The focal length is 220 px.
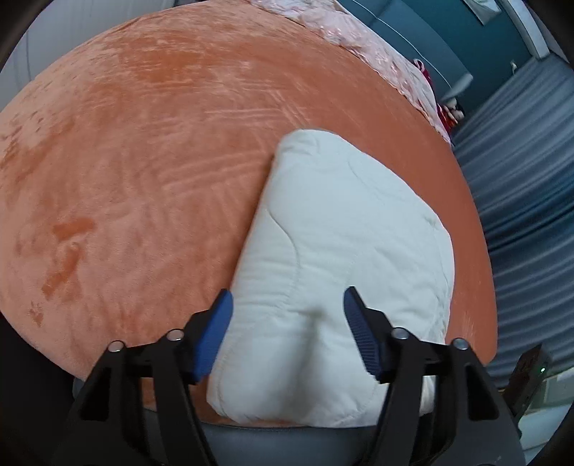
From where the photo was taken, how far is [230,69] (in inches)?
13.14

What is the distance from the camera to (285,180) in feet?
0.66

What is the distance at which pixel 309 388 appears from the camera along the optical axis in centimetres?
11.2

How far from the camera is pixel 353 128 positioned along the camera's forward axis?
442mm

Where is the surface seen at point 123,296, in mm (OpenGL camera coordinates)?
(-139, -54, -145)

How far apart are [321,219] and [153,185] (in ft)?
0.56

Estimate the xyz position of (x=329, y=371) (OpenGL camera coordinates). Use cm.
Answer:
(2.7, -8.8, -11.9)

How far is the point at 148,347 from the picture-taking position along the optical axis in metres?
0.07

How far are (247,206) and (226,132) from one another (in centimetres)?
11.6

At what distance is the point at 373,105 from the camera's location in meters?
0.60

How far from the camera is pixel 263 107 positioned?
32.9cm

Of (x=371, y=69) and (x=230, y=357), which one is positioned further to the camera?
(x=371, y=69)

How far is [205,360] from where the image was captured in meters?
0.07

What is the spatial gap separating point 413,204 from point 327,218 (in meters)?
0.13

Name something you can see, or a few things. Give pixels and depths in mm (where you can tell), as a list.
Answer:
- cream padded coat (341, 272): 158 mm
- dark teal wall (448, 32)
- pink lacy cover (377, 47)
- soft orange blanket (150, 172): 199 mm

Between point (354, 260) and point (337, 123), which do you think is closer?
point (354, 260)

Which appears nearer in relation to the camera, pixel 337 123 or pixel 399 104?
pixel 337 123

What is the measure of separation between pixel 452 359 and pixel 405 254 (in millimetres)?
144
